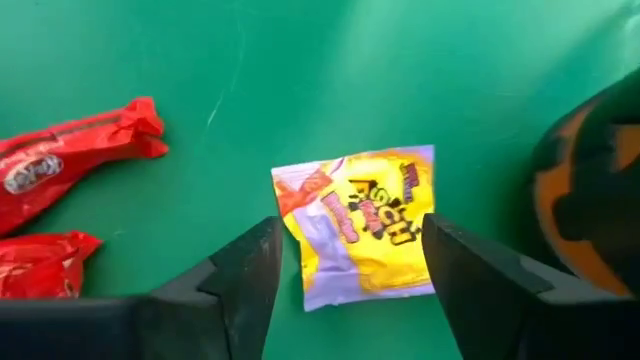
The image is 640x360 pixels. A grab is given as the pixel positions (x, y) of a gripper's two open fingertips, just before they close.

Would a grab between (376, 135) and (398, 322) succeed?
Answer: Yes

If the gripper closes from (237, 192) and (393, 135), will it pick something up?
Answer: No

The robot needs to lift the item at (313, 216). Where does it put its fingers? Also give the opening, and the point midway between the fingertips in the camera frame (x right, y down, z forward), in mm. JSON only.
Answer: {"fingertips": [[370, 139], [398, 315]], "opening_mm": 84, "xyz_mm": [31, 20, 154]}

